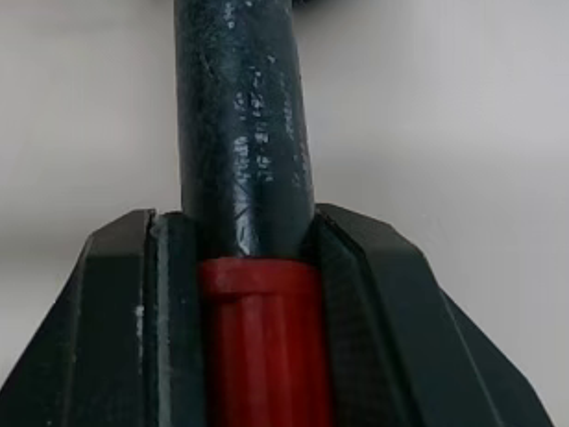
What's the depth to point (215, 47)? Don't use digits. ten centimetres
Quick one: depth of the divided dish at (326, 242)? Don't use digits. not found
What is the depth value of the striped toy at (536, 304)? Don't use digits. no striped toy visible
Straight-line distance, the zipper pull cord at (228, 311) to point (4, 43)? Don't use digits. not found
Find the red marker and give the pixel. (242, 111)
